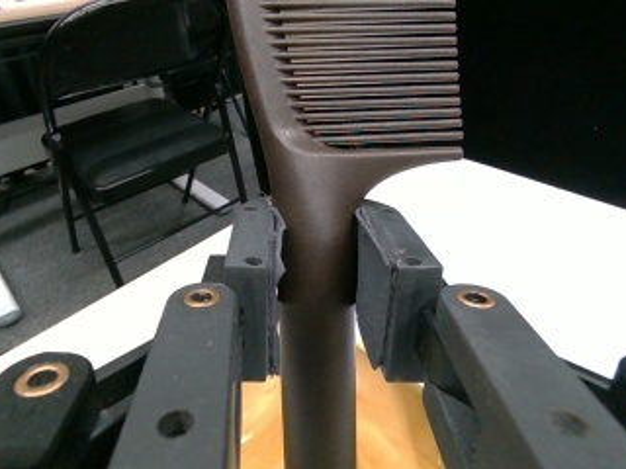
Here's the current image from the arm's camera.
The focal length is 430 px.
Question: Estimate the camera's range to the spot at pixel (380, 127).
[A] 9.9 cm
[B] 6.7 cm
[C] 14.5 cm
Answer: A

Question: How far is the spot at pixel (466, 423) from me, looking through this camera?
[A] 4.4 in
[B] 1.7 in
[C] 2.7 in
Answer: C

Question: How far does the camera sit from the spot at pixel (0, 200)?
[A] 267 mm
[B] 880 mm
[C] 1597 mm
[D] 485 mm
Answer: C

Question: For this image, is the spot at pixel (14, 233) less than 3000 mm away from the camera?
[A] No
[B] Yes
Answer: B

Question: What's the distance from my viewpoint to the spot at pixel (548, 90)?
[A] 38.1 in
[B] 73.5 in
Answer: A

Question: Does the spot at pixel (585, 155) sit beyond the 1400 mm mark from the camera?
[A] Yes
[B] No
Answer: B

